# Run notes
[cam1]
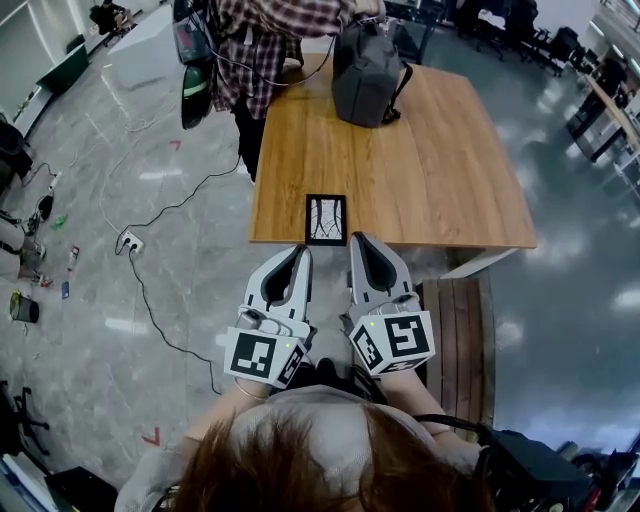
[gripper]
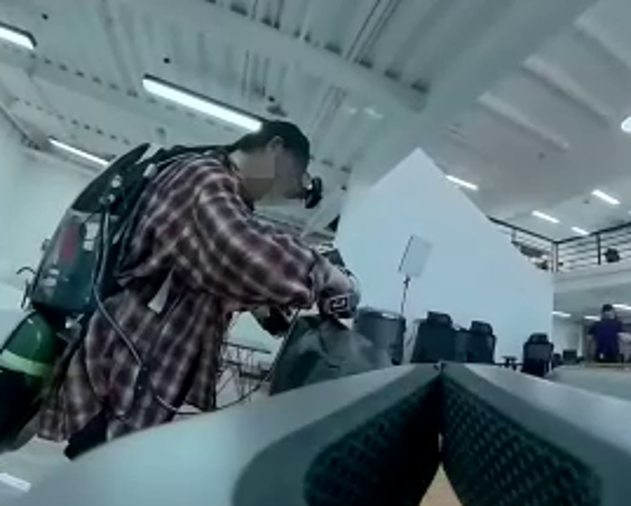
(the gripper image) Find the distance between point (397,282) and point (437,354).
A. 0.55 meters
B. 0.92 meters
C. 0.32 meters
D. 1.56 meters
B.
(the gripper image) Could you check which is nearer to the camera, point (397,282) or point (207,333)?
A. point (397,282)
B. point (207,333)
B.
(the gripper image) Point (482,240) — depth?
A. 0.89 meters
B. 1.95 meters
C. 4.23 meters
C.
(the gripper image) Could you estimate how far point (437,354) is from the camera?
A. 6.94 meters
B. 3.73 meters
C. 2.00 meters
B.
